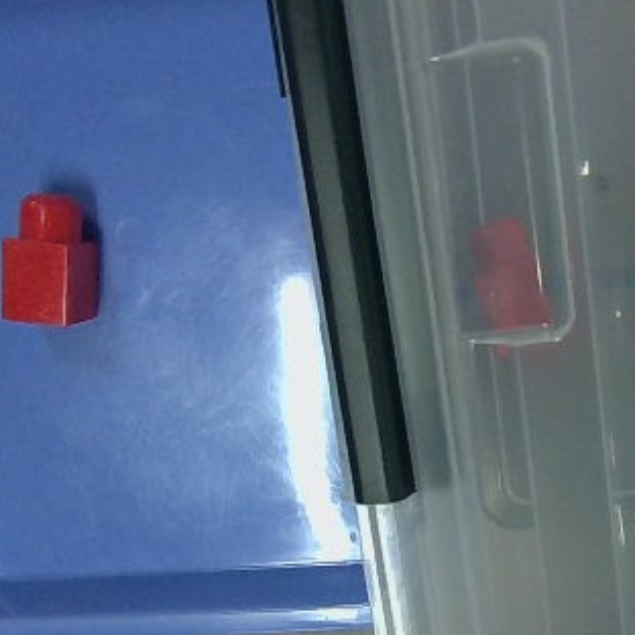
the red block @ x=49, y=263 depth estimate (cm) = 42.4
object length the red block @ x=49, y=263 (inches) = 2.3
